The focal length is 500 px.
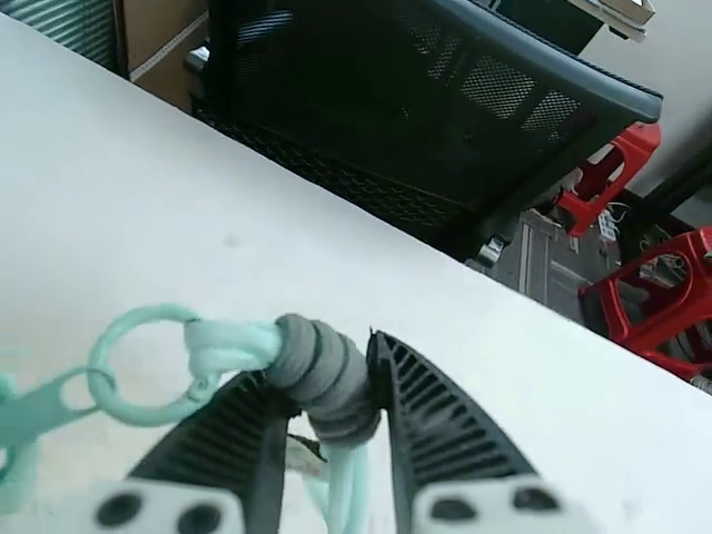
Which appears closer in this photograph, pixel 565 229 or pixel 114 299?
pixel 114 299

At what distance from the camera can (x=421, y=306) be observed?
1.422 feet

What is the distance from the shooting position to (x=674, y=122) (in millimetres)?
1907

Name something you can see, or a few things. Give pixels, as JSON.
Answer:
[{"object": "grey-wrapped cord", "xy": [328, 384]}]

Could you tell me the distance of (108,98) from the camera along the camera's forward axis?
0.435 metres

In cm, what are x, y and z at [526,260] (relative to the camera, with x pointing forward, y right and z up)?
(183.2, 58.3, 2.3)

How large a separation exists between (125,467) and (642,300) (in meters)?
1.968

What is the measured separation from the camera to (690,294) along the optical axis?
1.441m

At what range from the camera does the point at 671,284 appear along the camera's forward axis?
5.962 feet

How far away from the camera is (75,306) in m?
0.320

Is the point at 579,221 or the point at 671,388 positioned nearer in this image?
the point at 671,388

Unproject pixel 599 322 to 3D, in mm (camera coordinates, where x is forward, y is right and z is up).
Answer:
(1784, 823, -195)

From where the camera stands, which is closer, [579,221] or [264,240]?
[264,240]

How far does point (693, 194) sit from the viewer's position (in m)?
2.037

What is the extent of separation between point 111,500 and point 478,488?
55 millimetres

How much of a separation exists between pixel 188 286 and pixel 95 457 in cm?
12.6

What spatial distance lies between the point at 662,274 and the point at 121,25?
6.037 ft

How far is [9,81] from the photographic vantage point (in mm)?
405
